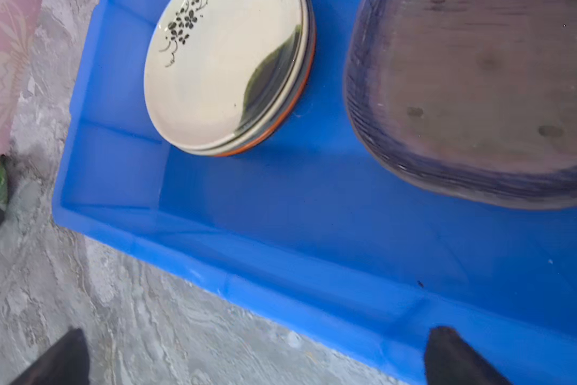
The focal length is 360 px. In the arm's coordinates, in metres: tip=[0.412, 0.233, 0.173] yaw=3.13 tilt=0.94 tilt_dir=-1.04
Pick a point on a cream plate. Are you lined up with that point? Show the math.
Cream plate: pixel (222, 57)
Spot straight below the gripper: (337, 318)
Gap right in the image ~ -0.114 m
Gap up in the image ~ 0.172 m
Image right, in the arm's axes = (cos(yaw), sin(yaw)) = (cos(3.13), sin(3.13)) = (-1.000, 0.012)
Image up, in the arm's axes = (-sin(yaw), cos(yaw)) = (-0.012, -1.000)
Move = gap right * image right + gap up * image up = -0.114 * (-1.000, 0.012) + 0.172 * (-0.012, -1.000) = (0.112, -0.173) m
New position = tip + move = (0.412, 0.233) + (0.112, -0.173) = (0.524, 0.060) m
Length of the move = sqrt(0.112**2 + (-0.173)**2) = 0.206 m
Lined up (within 0.02 m)? 0.206 >= 0.02, so no
